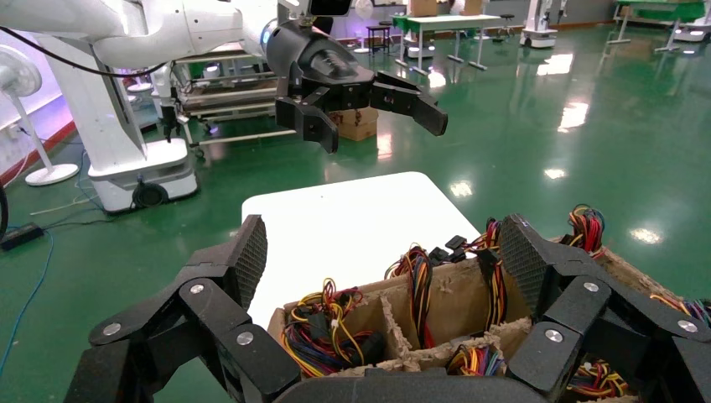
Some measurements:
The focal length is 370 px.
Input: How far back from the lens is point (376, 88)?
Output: 355 millimetres from the camera.
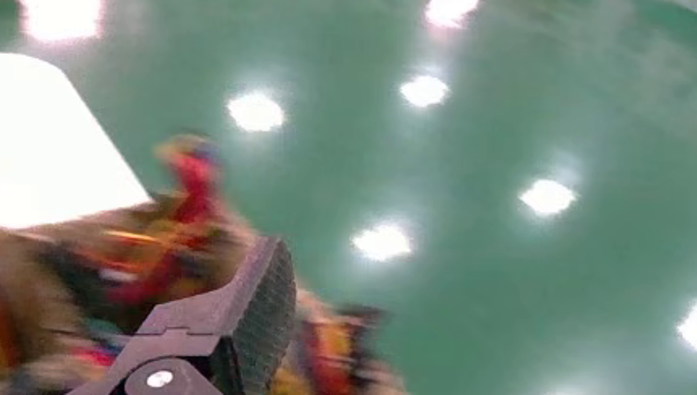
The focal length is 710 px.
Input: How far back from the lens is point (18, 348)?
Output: 428 millimetres from the camera.
